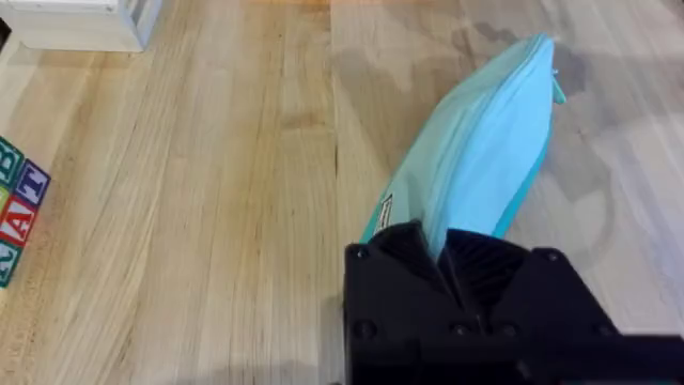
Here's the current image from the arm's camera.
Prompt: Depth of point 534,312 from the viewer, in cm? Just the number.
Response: 10.7

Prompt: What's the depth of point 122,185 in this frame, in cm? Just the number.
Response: 30.8

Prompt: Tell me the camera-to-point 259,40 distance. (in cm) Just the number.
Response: 38.3

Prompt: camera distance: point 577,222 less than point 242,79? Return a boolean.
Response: true

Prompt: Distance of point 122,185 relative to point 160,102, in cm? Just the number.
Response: 8.5

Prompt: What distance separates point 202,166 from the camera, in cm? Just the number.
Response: 31.6

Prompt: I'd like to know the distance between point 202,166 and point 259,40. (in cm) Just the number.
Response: 14.9

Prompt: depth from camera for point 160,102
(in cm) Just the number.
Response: 34.6

